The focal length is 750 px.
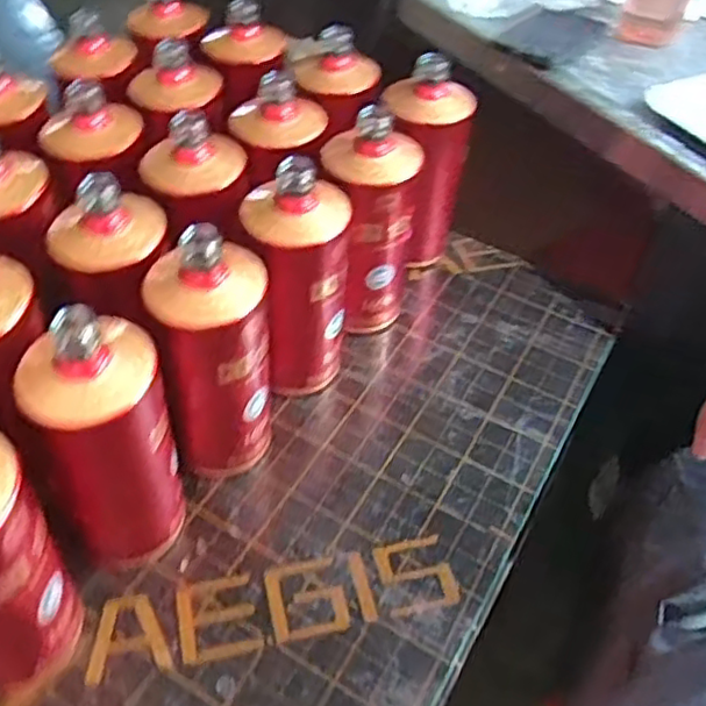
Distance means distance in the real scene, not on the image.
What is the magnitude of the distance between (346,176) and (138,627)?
0.366 meters

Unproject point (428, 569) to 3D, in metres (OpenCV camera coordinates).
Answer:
(0.055, 0.158, 0.564)

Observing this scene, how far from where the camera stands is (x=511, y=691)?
1048 millimetres

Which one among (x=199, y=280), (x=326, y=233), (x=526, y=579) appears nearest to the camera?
(x=199, y=280)

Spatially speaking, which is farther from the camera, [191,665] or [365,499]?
[365,499]

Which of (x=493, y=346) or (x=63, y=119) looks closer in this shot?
(x=63, y=119)

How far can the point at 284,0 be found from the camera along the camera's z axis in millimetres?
1339

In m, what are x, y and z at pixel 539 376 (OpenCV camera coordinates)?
(0.169, 0.021, 0.696)

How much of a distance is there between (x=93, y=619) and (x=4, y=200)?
0.315 m

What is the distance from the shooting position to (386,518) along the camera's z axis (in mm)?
589

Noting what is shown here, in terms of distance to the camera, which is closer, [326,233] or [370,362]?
[326,233]

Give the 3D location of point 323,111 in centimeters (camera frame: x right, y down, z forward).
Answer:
(-2.6, -21.6, 66.1)

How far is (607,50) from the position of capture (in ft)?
2.813

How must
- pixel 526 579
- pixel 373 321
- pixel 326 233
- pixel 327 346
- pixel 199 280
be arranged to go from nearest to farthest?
1. pixel 199 280
2. pixel 326 233
3. pixel 327 346
4. pixel 373 321
5. pixel 526 579

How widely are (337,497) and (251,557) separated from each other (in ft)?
0.268

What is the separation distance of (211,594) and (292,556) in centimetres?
6.4

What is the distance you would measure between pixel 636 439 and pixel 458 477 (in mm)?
561

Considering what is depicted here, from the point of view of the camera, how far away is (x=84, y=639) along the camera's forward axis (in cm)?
51.3

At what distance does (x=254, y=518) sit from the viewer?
578mm

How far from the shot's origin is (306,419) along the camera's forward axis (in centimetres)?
64.5

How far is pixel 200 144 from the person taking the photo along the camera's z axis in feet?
1.897

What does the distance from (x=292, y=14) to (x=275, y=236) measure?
989 mm

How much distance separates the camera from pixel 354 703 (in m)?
0.496
